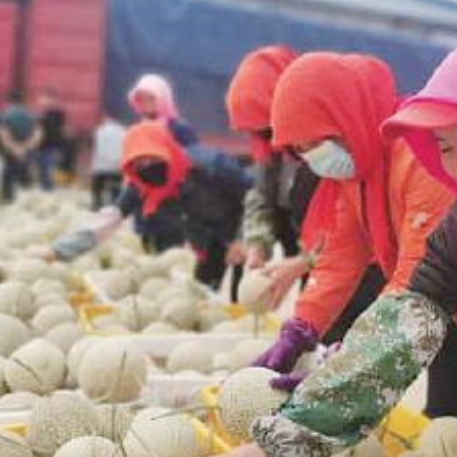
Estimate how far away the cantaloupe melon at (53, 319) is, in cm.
321.1
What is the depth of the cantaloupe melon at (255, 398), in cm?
218.8
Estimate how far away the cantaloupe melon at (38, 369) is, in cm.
267.2
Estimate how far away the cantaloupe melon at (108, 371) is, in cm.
250.4
